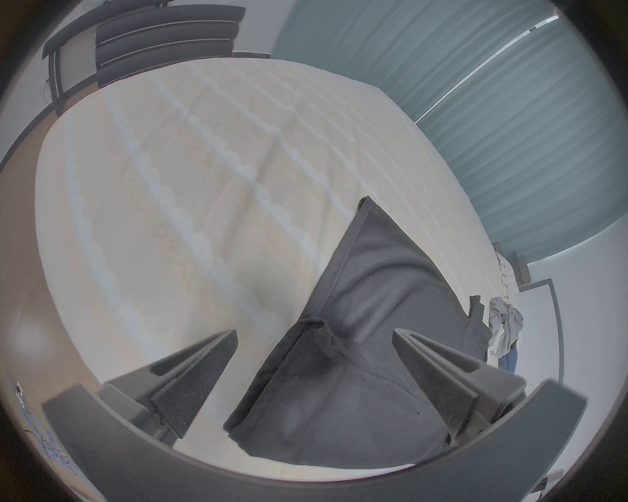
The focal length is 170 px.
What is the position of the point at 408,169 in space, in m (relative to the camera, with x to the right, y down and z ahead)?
(0.242, -0.205, 0.372)

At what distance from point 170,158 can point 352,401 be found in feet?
0.981

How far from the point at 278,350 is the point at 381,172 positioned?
0.323 metres

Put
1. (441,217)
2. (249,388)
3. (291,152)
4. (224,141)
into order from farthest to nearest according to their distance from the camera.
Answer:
(441,217) > (291,152) > (224,141) > (249,388)

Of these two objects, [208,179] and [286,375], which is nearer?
[286,375]

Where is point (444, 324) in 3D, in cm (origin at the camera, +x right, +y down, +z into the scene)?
(23.1, 13.0, 23.8)

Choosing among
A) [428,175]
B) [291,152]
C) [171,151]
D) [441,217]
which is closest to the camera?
[171,151]

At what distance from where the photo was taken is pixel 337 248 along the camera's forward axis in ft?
0.598

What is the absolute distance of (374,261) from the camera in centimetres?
19.5

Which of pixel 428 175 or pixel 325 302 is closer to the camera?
pixel 325 302

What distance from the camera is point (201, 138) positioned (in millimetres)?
147

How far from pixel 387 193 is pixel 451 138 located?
1.352 metres

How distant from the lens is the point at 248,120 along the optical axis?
0.188 metres

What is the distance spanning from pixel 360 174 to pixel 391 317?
0.701 ft

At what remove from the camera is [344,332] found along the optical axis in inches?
5.83

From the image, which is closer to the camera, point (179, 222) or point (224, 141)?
point (179, 222)

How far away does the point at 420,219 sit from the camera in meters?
0.309

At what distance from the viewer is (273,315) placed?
132 mm

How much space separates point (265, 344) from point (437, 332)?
0.875 ft

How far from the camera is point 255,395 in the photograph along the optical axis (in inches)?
3.96

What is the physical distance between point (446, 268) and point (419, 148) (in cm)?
52.1

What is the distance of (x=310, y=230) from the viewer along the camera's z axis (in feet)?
0.572

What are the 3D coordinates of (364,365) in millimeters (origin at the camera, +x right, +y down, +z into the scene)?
(52, 116, 148)
